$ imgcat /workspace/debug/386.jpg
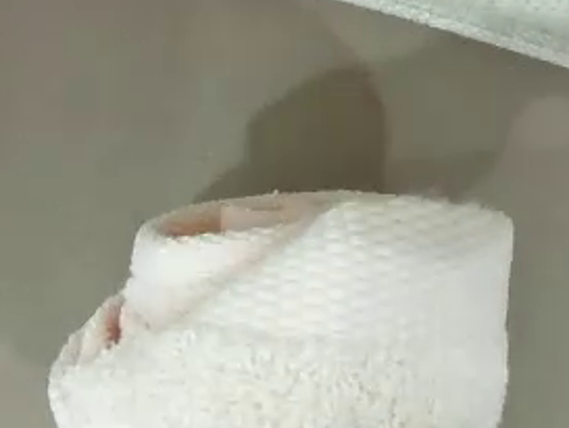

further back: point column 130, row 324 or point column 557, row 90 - Point column 557, row 90.
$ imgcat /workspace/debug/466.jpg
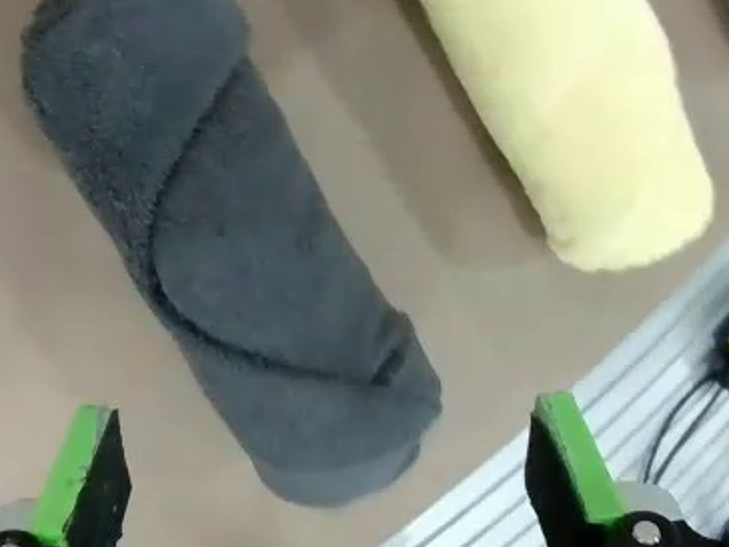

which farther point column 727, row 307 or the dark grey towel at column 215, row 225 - Point column 727, row 307.
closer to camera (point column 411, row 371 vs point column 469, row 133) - Point column 411, row 371.
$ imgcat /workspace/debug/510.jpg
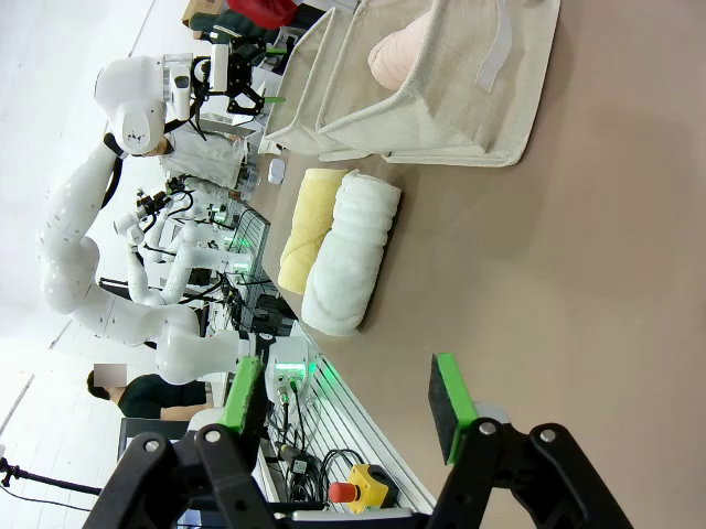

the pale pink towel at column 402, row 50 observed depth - 41.8 centimetres.
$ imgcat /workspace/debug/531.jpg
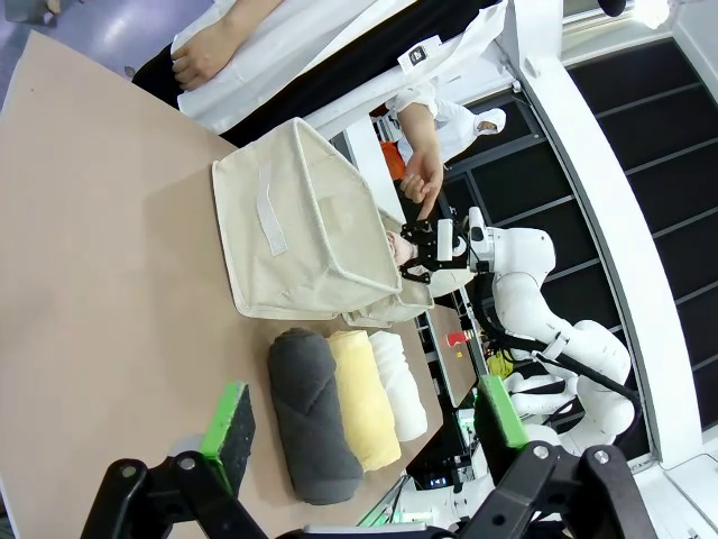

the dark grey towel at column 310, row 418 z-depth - 42.9 centimetres.
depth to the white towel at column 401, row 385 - 73.1 centimetres.
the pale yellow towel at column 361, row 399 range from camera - 57.5 centimetres.
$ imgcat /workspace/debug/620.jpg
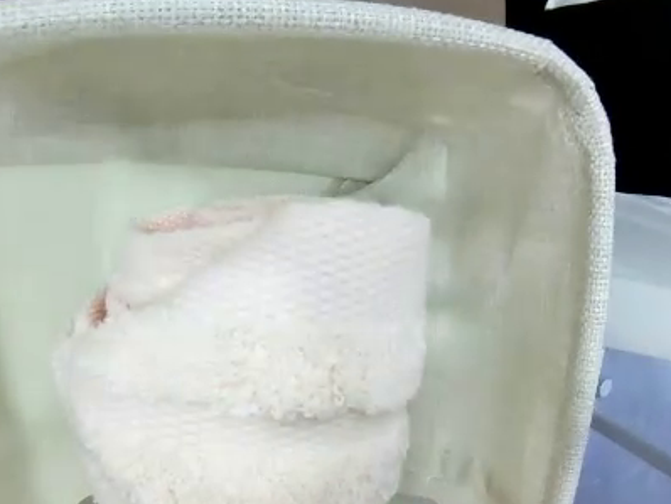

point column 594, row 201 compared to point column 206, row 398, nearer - Point column 206, row 398.
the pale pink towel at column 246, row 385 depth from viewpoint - 8.8 centimetres.
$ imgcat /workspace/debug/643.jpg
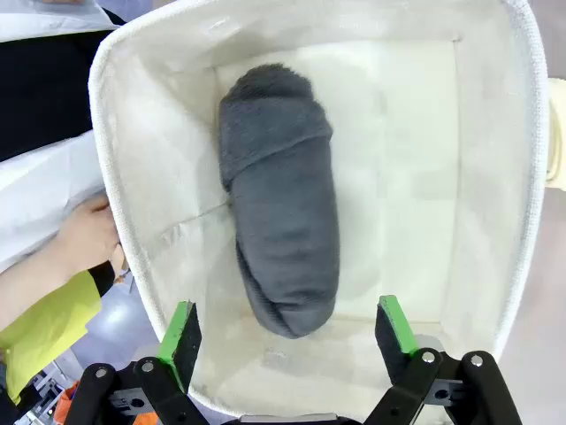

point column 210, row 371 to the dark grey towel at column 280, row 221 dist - 14.6 centimetres.
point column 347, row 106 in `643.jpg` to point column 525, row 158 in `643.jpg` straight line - 15.6 centimetres.
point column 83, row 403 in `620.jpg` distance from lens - 9.5 centimetres.
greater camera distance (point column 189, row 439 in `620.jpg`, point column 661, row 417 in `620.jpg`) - Point column 661, row 417 in `620.jpg`.
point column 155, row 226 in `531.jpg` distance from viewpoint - 38.3 centimetres.
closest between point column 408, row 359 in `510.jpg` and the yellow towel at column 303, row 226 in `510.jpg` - Point column 408, row 359 in `510.jpg`.
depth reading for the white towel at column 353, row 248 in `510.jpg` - 48.9 centimetres.
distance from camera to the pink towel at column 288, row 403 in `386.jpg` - 8.9 centimetres.
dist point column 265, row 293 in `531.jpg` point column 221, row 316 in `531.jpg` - 5.8 centimetres.
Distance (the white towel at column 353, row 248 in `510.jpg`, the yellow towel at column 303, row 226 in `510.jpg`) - 19.0 centimetres.
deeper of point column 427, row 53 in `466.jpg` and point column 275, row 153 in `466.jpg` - Point column 427, row 53 in `466.jpg`.
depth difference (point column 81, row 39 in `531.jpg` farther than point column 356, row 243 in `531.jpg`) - 41.7 centimetres.
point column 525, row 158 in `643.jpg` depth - 10.6 centimetres.
